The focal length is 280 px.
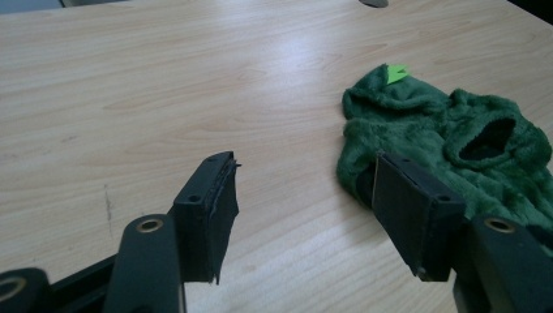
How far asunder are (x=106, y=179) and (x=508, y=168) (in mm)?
312

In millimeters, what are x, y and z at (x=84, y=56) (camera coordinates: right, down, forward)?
(-194, -101, 283)

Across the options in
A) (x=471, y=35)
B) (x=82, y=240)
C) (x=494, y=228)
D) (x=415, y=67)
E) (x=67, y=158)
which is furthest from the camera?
(x=471, y=35)

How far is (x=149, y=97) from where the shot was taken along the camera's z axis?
0.855 feet

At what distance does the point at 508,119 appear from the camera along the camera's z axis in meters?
0.23

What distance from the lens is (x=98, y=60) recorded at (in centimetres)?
28.2

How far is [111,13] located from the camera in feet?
1.09

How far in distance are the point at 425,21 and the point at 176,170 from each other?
402 mm

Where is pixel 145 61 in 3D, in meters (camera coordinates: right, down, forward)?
(-0.135, -0.097, 0.289)

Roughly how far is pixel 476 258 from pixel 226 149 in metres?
0.20

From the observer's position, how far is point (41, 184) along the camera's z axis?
0.656 feet

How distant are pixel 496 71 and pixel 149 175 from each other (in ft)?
1.35

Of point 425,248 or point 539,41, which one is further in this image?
point 539,41

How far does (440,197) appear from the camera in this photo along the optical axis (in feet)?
0.23

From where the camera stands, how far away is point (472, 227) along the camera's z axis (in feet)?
0.21

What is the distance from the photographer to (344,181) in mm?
219

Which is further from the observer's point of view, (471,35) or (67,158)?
(471,35)

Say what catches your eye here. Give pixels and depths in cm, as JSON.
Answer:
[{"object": "garment", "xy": [457, 142], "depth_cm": 22.9}]
